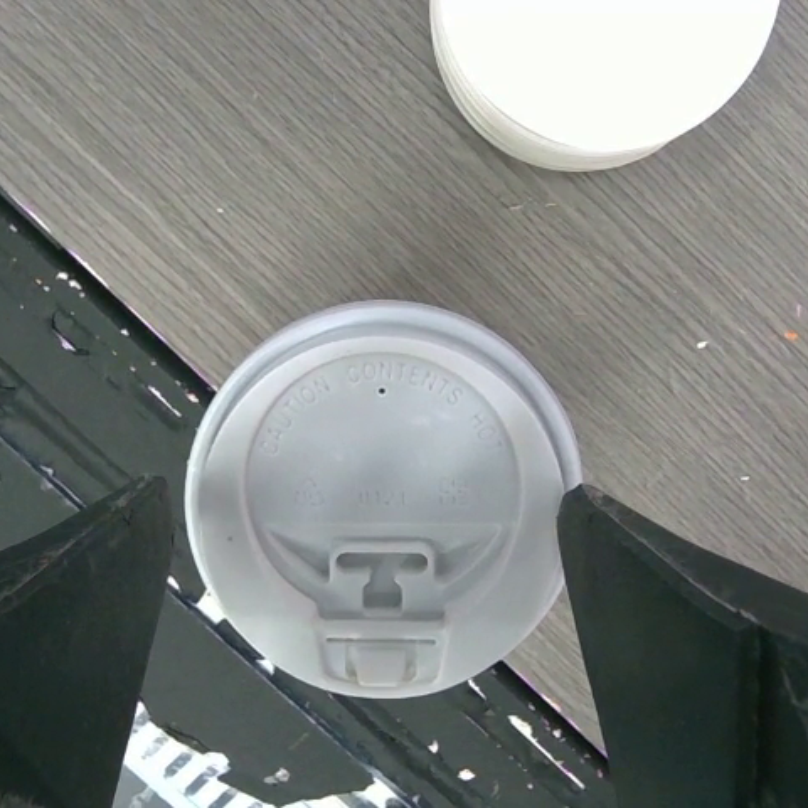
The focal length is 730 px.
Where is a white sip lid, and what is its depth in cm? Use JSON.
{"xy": [384, 458], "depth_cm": 15.2}
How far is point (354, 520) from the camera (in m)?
0.154
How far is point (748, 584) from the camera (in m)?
0.092
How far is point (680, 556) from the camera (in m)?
0.102
